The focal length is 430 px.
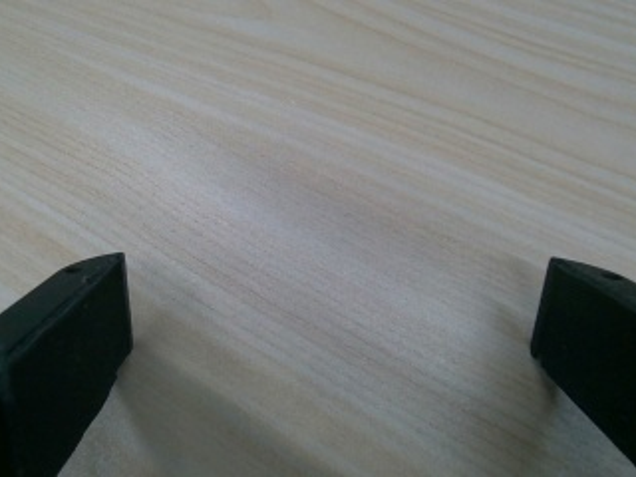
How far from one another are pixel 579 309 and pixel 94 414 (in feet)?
0.279

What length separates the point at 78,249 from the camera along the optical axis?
10.8cm

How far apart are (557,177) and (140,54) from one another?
134mm

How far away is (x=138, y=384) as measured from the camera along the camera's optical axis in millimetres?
95

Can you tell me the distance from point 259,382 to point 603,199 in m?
0.104

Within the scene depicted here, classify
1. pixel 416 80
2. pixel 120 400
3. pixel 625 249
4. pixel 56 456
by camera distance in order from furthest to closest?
pixel 416 80, pixel 625 249, pixel 120 400, pixel 56 456

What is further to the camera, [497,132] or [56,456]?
[497,132]

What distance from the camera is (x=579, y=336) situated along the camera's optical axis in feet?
0.254

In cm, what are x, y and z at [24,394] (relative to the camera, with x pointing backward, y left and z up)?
(-5.0, 3.5, -1.9)

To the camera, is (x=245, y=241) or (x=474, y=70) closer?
(x=245, y=241)

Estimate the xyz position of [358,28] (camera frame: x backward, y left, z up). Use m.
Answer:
(-0.149, -0.014, 0.072)

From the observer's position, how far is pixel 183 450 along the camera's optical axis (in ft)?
0.294

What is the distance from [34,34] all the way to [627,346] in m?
0.183

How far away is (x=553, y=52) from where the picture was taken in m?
0.148

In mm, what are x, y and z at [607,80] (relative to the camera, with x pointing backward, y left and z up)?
(-143, -92, 50)

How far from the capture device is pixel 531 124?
134 millimetres

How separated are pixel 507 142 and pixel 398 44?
0.049 metres

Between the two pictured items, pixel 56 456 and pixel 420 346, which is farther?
pixel 420 346

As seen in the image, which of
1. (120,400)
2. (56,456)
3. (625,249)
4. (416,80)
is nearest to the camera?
(56,456)

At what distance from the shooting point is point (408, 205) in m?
0.119

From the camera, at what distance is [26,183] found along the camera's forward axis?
11.5 centimetres

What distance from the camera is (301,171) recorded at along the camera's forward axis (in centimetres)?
12.2

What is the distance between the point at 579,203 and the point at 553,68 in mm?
51
